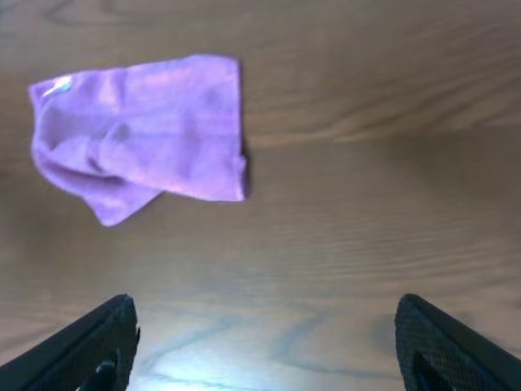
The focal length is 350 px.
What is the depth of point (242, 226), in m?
0.376
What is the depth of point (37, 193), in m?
0.434
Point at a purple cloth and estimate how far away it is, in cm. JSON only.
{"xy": [138, 134], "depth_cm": 38.6}
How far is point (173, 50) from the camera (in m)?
0.452
